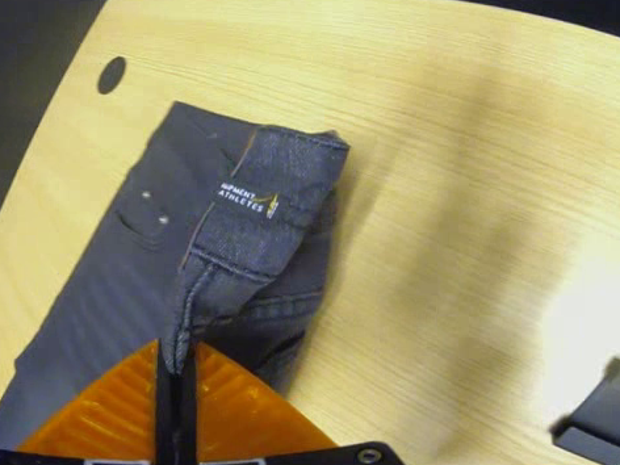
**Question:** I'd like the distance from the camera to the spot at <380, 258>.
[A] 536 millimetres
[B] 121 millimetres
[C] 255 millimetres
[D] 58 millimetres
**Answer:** C

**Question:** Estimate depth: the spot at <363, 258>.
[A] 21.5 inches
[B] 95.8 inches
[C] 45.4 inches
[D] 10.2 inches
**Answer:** D

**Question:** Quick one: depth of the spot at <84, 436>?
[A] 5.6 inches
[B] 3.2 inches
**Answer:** B

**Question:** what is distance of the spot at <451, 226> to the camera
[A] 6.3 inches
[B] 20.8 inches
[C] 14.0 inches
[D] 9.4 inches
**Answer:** D

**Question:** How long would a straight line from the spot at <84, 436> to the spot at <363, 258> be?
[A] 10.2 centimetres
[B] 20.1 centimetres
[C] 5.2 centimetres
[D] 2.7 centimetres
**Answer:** B

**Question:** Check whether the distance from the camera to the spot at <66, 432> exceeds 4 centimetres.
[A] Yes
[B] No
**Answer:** A

